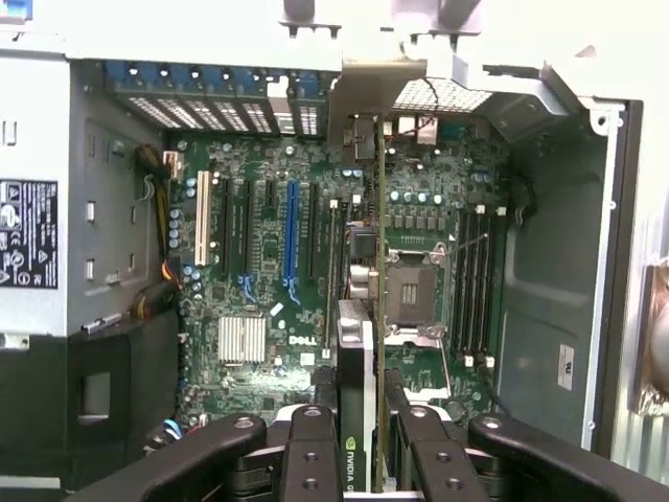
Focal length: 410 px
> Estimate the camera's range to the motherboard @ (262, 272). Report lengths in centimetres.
About 39.2 cm.
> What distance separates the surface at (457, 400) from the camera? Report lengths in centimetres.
The camera is 40.5 cm from the surface at (457, 400).
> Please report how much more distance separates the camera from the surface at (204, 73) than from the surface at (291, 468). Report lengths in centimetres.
18.4 cm more distance.
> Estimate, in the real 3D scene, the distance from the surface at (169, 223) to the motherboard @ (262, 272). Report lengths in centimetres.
Best guess: 9.7 cm.
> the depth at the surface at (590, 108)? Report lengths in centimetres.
It's 24.7 cm away.
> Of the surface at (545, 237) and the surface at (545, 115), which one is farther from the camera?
The surface at (545, 237) is more distant.
